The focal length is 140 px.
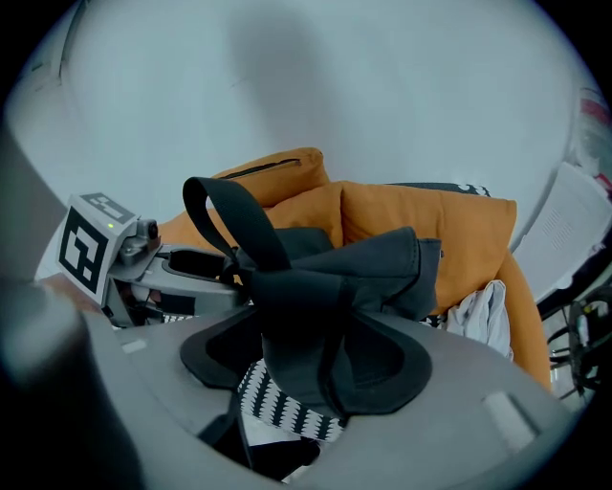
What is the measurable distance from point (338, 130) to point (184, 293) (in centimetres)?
44.8

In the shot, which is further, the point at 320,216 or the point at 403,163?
the point at 403,163

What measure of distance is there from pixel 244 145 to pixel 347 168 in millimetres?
328

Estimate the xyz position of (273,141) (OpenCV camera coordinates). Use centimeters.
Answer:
(-9.2, -29.3, 36.8)

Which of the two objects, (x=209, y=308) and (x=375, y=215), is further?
(x=375, y=215)

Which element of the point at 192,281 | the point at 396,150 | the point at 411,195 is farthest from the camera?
the point at 396,150

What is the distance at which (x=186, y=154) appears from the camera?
0.415 metres

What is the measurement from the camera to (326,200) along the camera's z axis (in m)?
0.271

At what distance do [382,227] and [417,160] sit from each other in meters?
0.266

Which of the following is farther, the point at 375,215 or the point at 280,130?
the point at 280,130

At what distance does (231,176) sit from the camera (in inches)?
12.98

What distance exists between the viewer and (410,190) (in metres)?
0.266

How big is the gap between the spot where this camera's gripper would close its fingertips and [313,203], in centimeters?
21.8

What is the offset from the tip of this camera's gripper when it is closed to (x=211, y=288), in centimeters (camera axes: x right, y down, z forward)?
(-7.7, -1.1, 0.7)

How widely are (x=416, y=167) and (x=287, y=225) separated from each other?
1.342 feet

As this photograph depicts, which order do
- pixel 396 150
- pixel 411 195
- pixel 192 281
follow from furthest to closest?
pixel 396 150 → pixel 411 195 → pixel 192 281

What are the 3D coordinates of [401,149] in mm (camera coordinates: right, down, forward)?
(263, -253, 316)

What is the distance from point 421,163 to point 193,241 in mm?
800

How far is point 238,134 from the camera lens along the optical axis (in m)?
0.360

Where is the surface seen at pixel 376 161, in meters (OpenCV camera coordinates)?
(0.202, -0.230, 0.359)

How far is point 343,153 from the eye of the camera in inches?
14.35

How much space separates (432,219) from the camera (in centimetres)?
24.9

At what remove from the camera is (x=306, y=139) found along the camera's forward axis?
353mm

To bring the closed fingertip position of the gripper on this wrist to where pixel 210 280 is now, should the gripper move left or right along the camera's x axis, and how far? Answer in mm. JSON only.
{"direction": "left", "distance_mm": 83}

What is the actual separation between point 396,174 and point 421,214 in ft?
0.616

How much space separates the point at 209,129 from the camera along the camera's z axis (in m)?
0.349
